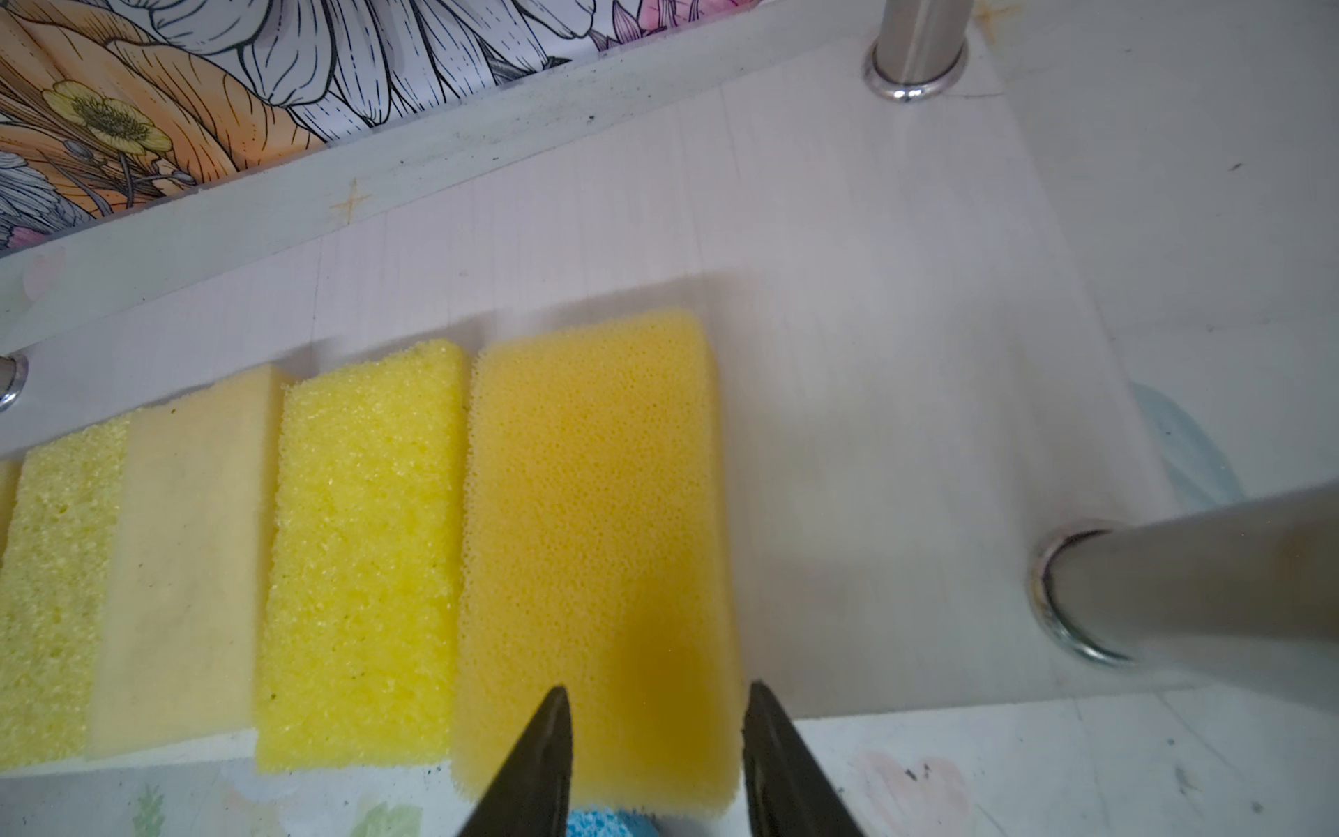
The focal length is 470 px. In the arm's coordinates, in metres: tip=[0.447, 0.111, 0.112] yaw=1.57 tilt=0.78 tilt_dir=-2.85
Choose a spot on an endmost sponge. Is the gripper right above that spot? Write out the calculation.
Endmost sponge: pixel (595, 506)
Where the gripper would land: (678, 688)
Gap right in the picture ≈ -0.022 m
Gap up in the picture ≈ 0.040 m
Picture right, in the arm's axes = (cos(yaw), sin(yaw)) = (cos(1.57), sin(1.57)) = (0.001, 1.000)
Picture up, in the arm's axes = (-sin(yaw), cos(yaw)) = (-1.000, 0.001)
Move = gap right × picture right + gap up × picture up = -0.022 × (0.001, 1.000) + 0.040 × (-1.000, 0.001) = (-0.040, -0.022) m
New position = tip + move = (0.447, 0.111) + (-0.040, -0.022) = (0.407, 0.089) m
Length of the move = √((-0.040)² + (-0.022)²) = 0.046 m
Lined up (within 0.02 m)? 0.046 ≥ 0.02, so no
